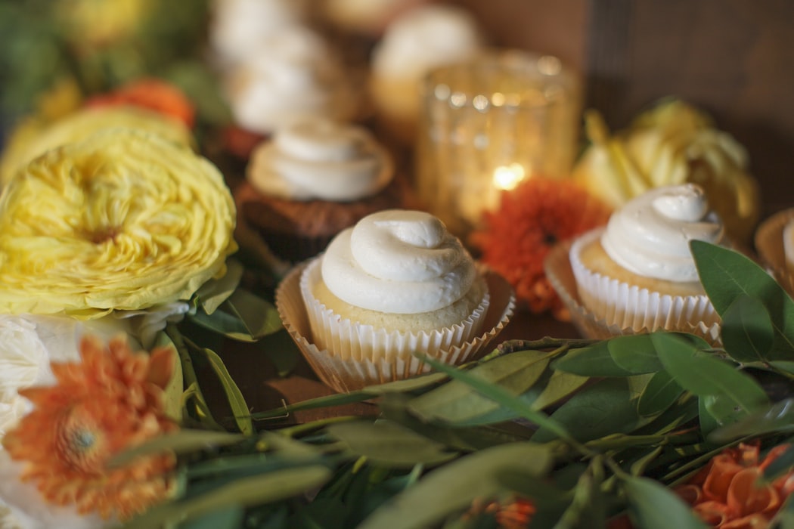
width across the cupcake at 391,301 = 0.074 metres
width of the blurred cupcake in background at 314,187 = 0.065 metres
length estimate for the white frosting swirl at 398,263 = 0.049 metres
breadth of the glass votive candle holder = 0.068 metres
